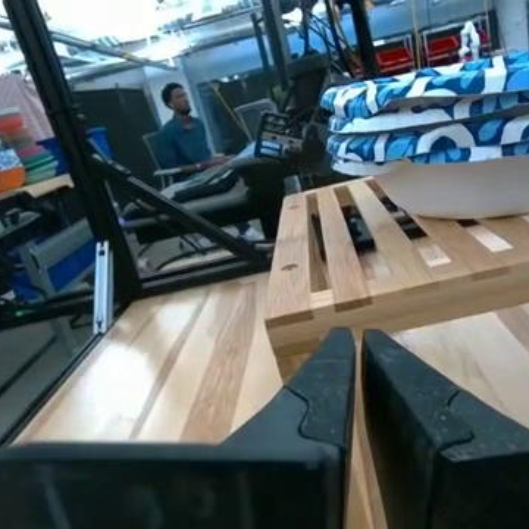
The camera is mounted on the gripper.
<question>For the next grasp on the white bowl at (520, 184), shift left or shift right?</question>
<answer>Right, I think.</answer>
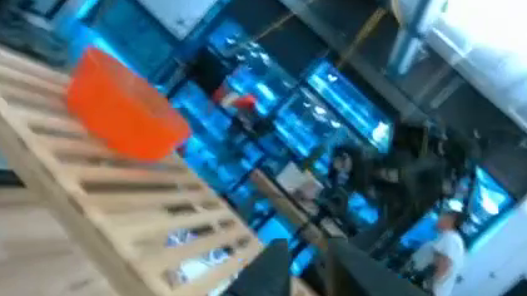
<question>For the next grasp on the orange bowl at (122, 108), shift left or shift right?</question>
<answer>Left, I think.</answer>
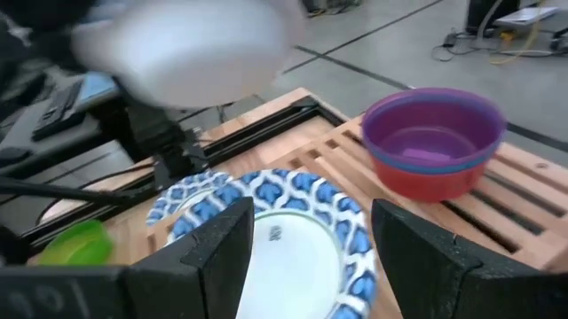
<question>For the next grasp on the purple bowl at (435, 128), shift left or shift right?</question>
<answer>Right, I think.</answer>
